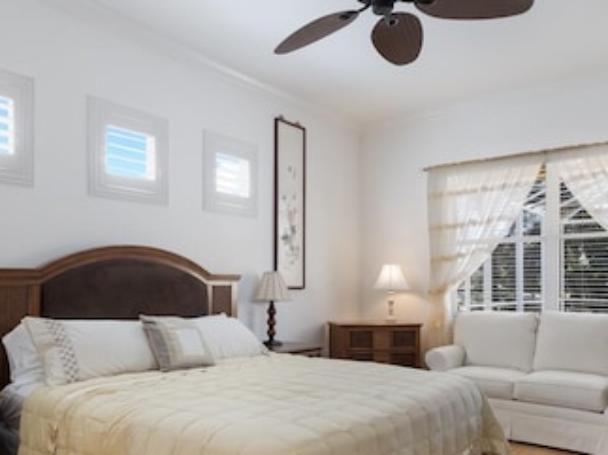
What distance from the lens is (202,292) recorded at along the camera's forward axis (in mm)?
4143

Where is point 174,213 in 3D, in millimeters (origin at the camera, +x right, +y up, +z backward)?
(-1012, 93, -4142)

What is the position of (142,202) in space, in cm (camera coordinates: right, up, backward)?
(-119, 17, -390)

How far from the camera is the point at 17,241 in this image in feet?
10.3

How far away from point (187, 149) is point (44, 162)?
3.99 feet

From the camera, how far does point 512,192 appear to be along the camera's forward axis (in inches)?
209

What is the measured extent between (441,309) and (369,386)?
3026mm

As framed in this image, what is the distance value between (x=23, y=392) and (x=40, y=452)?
1.27ft

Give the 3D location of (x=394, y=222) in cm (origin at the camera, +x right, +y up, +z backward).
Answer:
(96, 2, -602)

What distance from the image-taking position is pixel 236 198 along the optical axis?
4.73 metres

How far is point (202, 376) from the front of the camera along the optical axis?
9.42 feet

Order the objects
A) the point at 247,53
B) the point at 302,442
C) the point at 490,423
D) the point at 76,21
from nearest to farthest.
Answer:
1. the point at 302,442
2. the point at 490,423
3. the point at 76,21
4. the point at 247,53

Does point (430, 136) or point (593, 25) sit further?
point (430, 136)

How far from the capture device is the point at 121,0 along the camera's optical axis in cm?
362

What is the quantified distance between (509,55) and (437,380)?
2835 mm

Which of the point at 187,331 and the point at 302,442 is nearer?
the point at 302,442

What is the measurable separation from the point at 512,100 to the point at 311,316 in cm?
279

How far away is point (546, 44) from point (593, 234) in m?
1.70

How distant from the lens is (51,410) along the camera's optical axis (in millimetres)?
2373

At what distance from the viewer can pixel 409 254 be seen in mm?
5874

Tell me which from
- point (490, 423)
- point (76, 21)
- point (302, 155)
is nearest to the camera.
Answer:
point (490, 423)

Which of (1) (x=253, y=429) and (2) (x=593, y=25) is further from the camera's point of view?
(2) (x=593, y=25)

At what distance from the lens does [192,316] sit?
13.1ft
